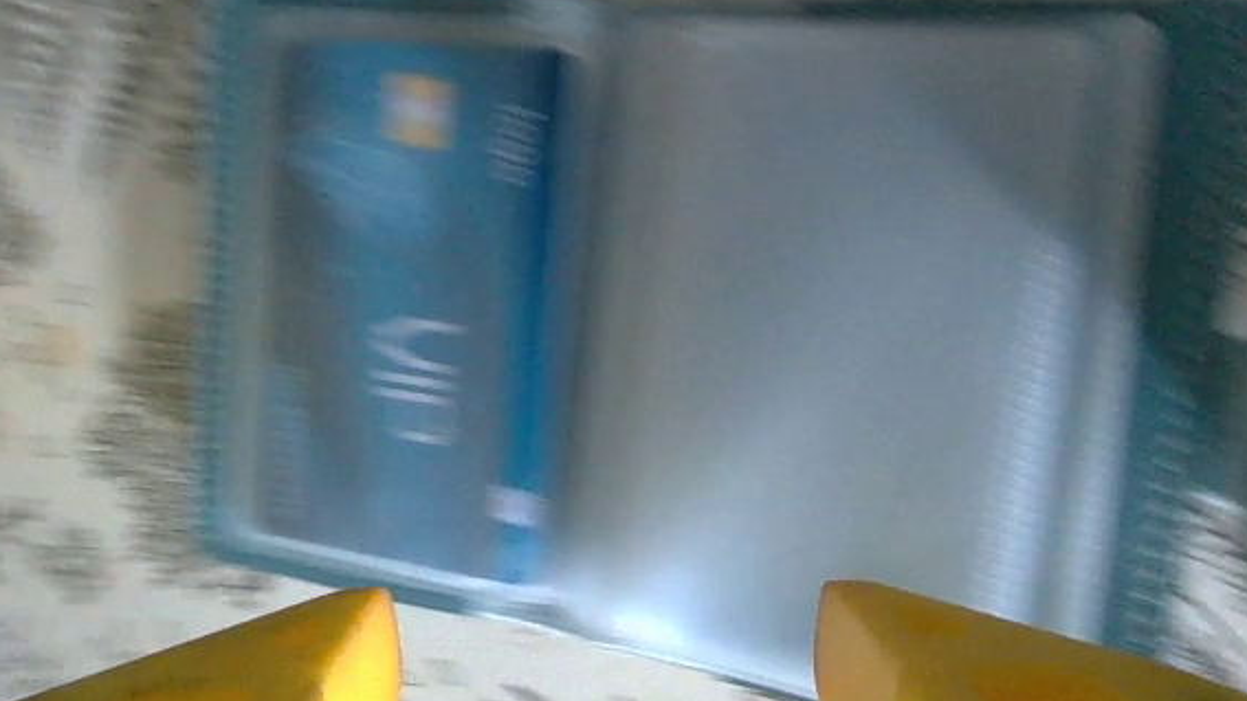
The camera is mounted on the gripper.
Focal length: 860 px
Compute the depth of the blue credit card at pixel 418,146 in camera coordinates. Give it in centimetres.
Approximately 13.9 cm
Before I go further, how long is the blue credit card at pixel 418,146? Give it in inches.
Approximately 3.4 in
